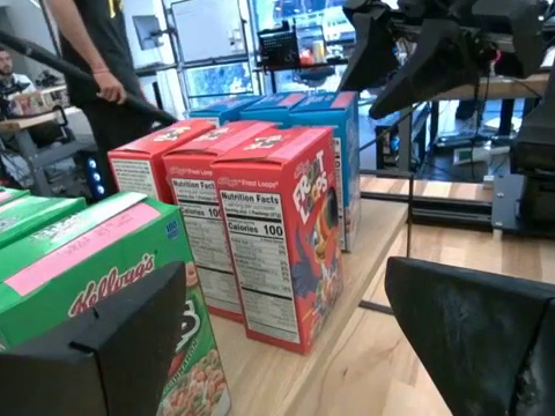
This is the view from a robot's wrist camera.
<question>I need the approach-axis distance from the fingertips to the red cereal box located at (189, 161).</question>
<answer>12.3 centimetres.</answer>
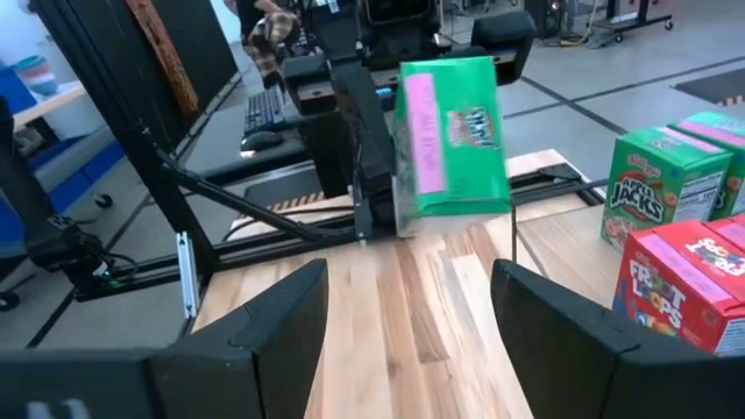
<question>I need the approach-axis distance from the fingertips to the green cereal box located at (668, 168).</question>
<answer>19.2 centimetres.</answer>
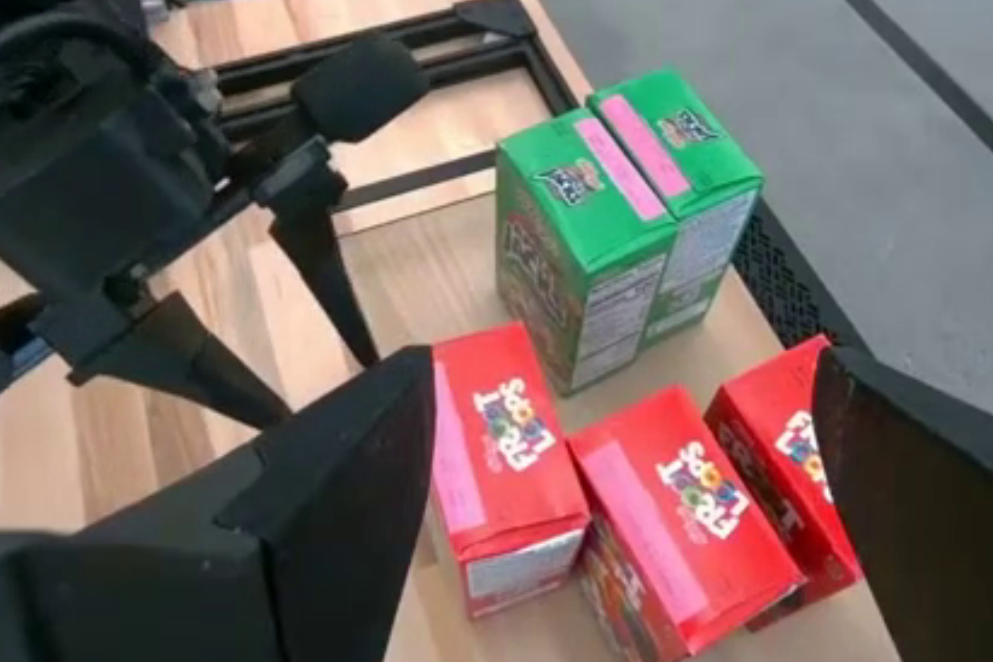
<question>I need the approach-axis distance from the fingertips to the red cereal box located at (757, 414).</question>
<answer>12.2 centimetres.</answer>
